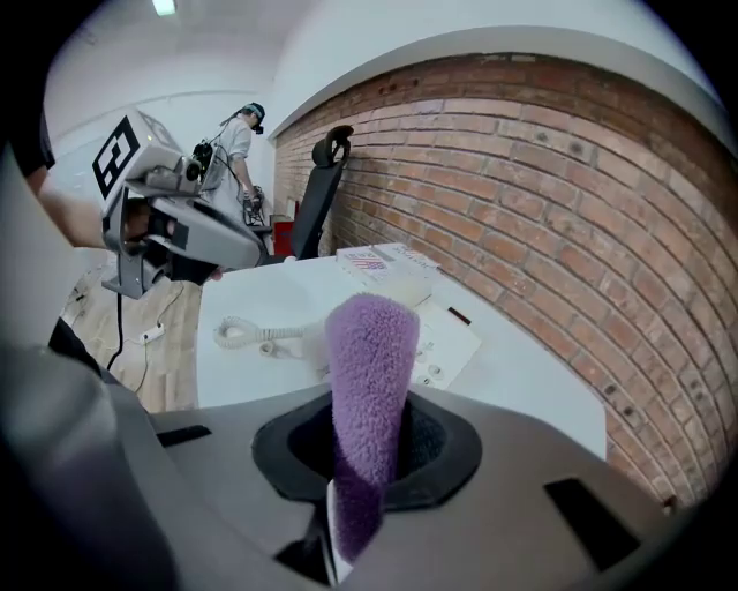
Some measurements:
What's the distance from my viewpoint to pixel [307, 313]? Answer in cm.
28.5
What's the distance from my viewpoint to pixel [445, 236]? Answer in cm.
49.4
What's the distance from my viewpoint to pixel [426, 227]? Answer in cm.
54.1
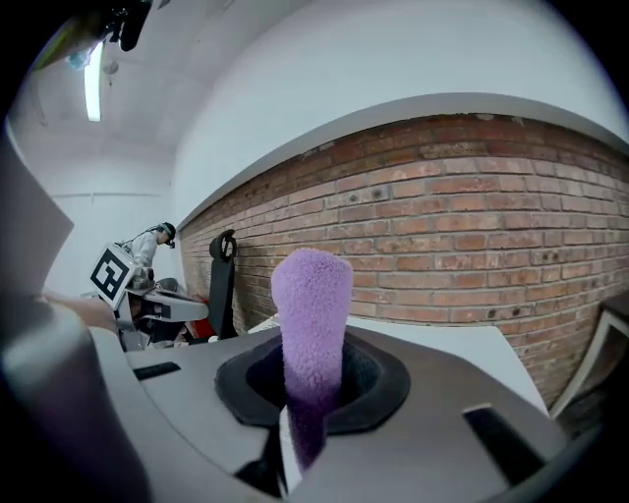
What's the distance from my viewpoint to pixel [413, 338]? Answer in cm.
36.2
What's the distance from my viewpoint to pixel [404, 267]? Answer in cm.
44.1
What's the distance from my viewpoint to pixel [250, 319]? Answer in cm.
95.3
